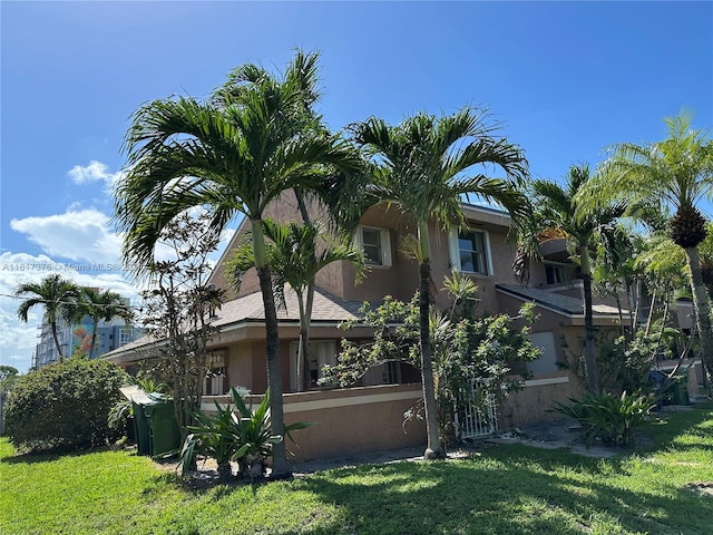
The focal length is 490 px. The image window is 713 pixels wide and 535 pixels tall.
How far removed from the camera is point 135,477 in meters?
8.88

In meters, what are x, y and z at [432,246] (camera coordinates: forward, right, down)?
(16.61, 2.57, -0.69)

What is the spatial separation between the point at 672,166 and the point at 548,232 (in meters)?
4.70

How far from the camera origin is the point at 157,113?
23.2 ft

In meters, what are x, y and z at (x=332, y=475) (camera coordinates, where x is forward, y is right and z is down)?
(7.88, -0.38, 3.32)

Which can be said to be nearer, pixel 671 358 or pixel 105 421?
pixel 105 421

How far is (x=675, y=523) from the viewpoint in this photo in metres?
5.58

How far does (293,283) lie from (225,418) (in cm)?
399

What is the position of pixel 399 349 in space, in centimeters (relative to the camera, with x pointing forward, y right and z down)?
(1120, 97, 186)

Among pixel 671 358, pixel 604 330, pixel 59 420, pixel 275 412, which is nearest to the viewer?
pixel 275 412

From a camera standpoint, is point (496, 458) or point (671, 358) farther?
point (671, 358)

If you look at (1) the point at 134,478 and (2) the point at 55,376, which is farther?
(2) the point at 55,376

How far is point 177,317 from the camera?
385 inches

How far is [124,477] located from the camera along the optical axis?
29.5ft

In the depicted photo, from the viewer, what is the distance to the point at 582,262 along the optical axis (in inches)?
521

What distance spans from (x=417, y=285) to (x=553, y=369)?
5193 millimetres

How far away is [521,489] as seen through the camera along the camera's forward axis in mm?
6496

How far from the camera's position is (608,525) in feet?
17.5

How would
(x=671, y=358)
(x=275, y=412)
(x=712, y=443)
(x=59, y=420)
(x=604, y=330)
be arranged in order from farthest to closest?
(x=671, y=358) → (x=604, y=330) → (x=59, y=420) → (x=712, y=443) → (x=275, y=412)

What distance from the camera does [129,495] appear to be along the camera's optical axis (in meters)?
7.63

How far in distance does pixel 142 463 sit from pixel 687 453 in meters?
10.9

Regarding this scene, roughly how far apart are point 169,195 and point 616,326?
16.7 m

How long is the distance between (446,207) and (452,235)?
7.23 meters
